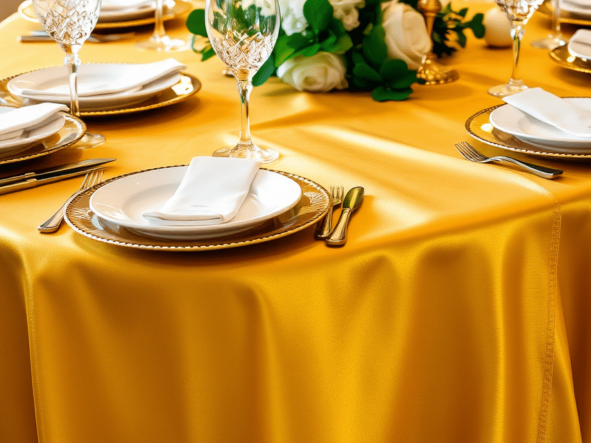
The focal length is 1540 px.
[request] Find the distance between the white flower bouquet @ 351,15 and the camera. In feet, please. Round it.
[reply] 8
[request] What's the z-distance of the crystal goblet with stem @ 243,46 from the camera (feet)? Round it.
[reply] 7
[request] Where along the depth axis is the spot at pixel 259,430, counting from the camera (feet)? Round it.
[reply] 6
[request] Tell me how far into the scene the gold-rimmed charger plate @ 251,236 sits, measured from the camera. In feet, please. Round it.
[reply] 6
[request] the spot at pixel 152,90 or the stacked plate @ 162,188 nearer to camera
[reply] stacked plate @ 162,188
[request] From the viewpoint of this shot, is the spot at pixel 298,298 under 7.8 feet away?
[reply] Yep.
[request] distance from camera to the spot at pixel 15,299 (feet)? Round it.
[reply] 6
